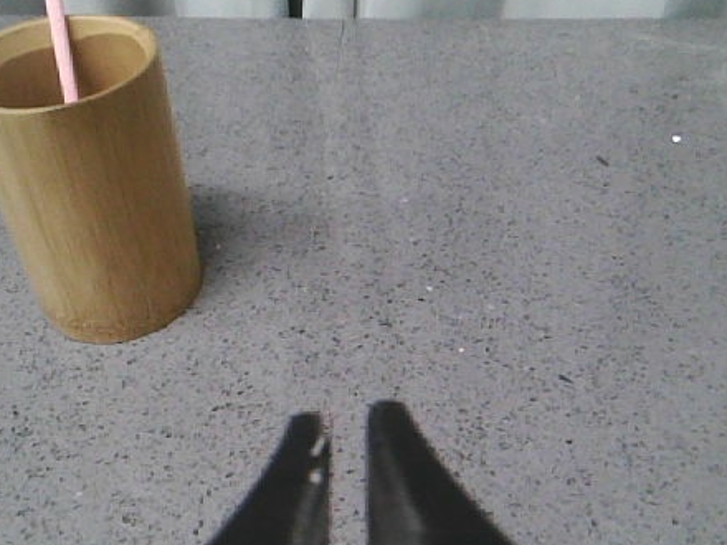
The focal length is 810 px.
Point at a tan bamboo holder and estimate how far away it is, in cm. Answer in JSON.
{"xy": [85, 174], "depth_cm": 31.7}
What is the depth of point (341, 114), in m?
0.534
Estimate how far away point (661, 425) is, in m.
0.343
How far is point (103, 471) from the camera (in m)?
0.332
